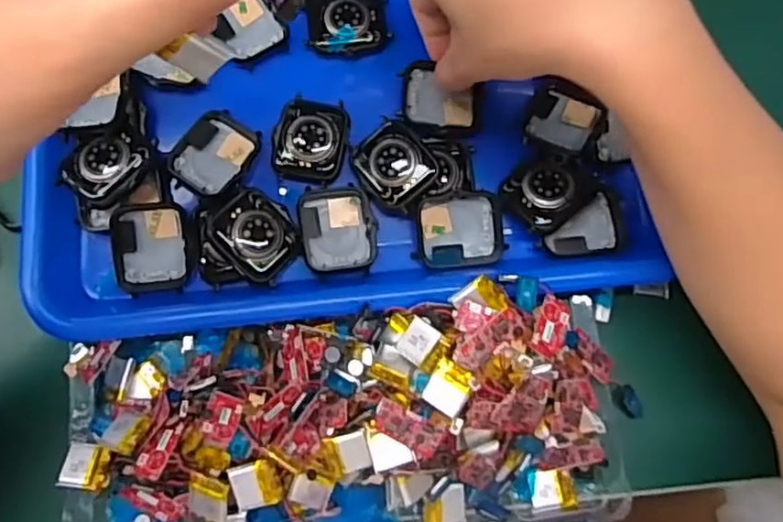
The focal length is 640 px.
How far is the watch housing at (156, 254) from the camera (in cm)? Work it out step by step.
Opposite edges: (151, 204), (151, 293)
Physical span ≈ 4.4 cm
Span in the image = 293 - 204 = 89 px
Distance from the camera = focal length * physical span / span in the image = 640 * 4.4 / 89 = 31.6 cm
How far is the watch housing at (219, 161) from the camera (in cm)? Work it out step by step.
Opposite edges: (234, 120), (188, 192)
Physical span ≈ 4.4 cm
Span in the image = sqrt((234 - 188)^2 + (192 - 120)^2) = 85 px
Distance from the camera = focal length * physical span / span in the image = 640 * 4.4 / 85 = 33.1 cm
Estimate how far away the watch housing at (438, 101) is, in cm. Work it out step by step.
Opposite edges: (402, 97), (474, 97)
Physical span ≈ 3.8 cm
Span in the image = 474 - 402 = 72 px
Distance from the camera = focal length * physical span / span in the image = 640 * 3.8 / 72 = 33.8 cm
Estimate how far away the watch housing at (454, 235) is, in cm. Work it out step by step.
Opposite edges: (417, 230), (502, 230)
Physical span ≈ 4.3 cm
Span in the image = 502 - 417 = 85 px
Distance from the camera = focal length * physical span / span in the image = 640 * 4.3 / 85 = 32.4 cm
